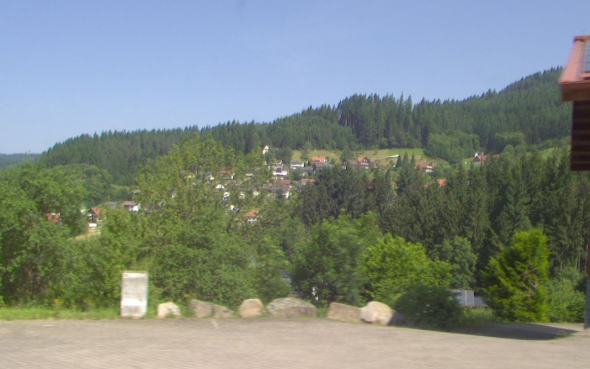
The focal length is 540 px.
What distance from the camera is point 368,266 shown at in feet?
95.5

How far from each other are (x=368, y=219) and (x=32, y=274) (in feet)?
62.4

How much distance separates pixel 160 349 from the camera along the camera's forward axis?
8891mm

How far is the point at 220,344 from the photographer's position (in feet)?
31.3

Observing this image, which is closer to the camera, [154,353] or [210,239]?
[154,353]

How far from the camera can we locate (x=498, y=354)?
31.7 ft

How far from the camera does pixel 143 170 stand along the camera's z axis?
114 feet

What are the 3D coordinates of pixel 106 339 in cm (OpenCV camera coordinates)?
(-353, 277, 988)

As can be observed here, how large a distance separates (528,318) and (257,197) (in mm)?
19169

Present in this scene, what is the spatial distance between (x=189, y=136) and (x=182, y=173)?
289 centimetres

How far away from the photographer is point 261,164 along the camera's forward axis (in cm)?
3622

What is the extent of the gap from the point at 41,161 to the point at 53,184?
0.99 meters

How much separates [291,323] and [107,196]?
50.5 ft

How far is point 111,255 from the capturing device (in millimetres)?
25023

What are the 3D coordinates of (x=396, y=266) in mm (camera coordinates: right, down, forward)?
(5394, 4212, 28744)

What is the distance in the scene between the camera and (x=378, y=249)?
105ft

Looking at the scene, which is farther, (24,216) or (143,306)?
(24,216)

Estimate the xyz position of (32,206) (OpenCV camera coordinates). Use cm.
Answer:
(-931, 75, 1925)

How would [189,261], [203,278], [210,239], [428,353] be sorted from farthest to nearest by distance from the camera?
[189,261] > [210,239] > [203,278] > [428,353]

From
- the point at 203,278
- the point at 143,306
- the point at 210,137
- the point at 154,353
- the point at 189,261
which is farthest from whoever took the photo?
the point at 210,137

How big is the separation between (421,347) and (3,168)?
18.2m

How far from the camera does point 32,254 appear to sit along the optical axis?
19.8 m

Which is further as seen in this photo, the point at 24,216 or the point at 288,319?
the point at 24,216
